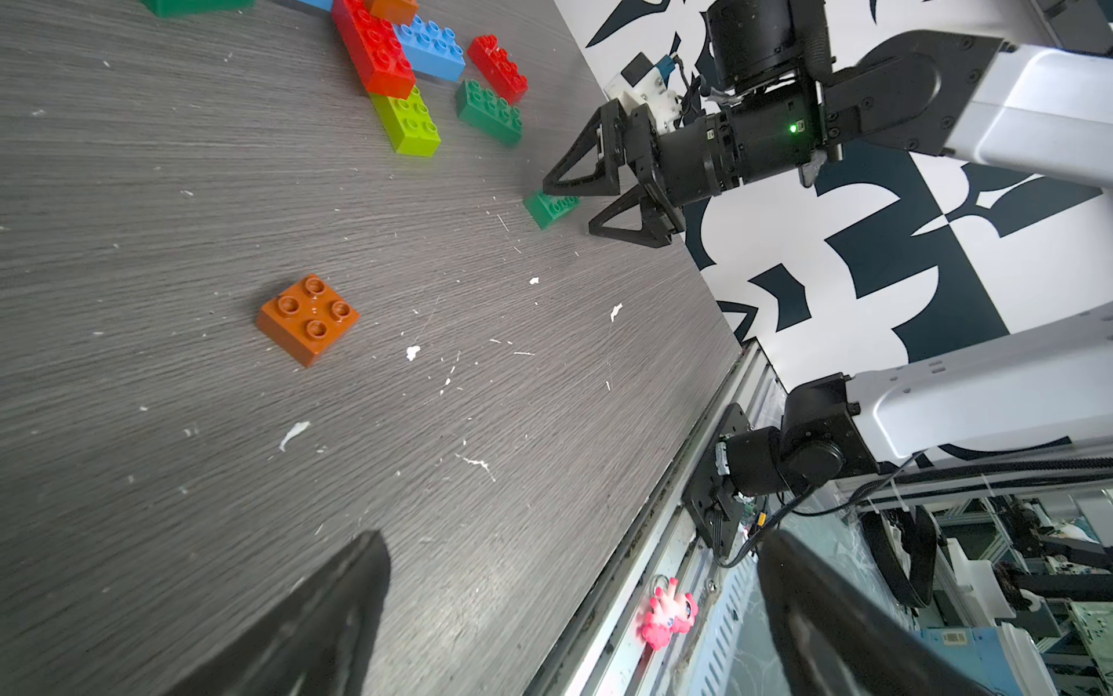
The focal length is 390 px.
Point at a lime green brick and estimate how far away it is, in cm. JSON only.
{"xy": [403, 114], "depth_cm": 29.6}
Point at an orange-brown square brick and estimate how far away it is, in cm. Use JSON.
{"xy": [307, 317], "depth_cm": 19.6}
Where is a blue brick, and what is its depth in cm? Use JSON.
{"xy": [435, 54], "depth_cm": 32.1}
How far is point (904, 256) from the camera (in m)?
0.563
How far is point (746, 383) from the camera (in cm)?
60.0
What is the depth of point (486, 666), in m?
0.209
